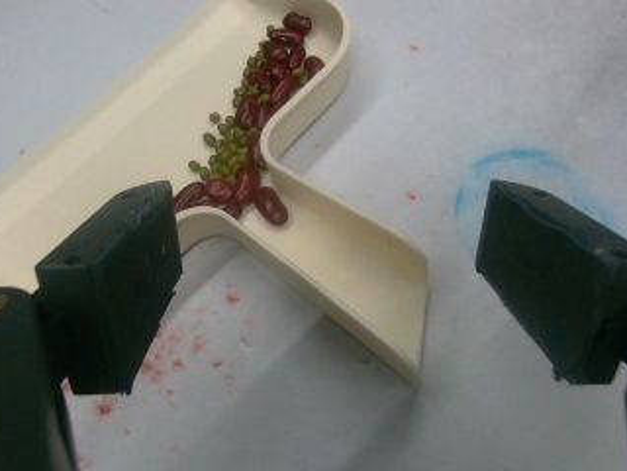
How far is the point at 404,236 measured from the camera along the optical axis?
0.414ft

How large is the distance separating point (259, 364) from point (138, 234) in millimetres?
61

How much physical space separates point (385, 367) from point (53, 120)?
0.187 metres

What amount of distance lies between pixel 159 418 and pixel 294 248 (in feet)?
0.217

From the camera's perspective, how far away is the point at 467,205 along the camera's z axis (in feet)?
0.456

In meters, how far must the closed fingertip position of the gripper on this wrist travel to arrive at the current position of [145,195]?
0.043

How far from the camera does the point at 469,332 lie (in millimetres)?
121

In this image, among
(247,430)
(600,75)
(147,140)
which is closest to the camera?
(247,430)

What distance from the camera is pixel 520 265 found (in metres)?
0.089

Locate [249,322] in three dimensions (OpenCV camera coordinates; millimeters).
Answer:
(-20, 27, 134)

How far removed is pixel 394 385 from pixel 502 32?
0.474 feet

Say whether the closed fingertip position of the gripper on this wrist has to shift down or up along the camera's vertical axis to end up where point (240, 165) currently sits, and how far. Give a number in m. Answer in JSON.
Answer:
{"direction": "up", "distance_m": 0.022}

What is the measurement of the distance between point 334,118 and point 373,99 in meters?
0.017

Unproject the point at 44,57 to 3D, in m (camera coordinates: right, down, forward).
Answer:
(-0.144, -0.095, 0.224)

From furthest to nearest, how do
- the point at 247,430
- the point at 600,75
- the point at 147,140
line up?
the point at 147,140 > the point at 600,75 > the point at 247,430

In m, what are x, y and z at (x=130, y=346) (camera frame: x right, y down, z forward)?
(-0.035, 0.021, 0.080)

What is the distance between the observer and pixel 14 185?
0.598 ft

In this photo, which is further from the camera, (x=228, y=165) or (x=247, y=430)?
(x=228, y=165)

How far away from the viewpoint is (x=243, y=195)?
153mm

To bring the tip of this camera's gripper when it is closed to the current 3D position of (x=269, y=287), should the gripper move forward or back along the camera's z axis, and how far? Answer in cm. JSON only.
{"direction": "forward", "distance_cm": 3.0}

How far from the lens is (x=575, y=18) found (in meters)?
0.167

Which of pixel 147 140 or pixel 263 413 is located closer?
pixel 263 413

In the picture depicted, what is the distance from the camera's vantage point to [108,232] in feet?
0.258

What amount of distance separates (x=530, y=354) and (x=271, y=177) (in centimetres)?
9.7

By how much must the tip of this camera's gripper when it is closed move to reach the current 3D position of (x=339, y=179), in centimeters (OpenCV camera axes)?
(0.6, -1.5, 4.5)

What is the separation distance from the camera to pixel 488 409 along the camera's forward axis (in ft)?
0.364

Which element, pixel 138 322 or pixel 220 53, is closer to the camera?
pixel 138 322
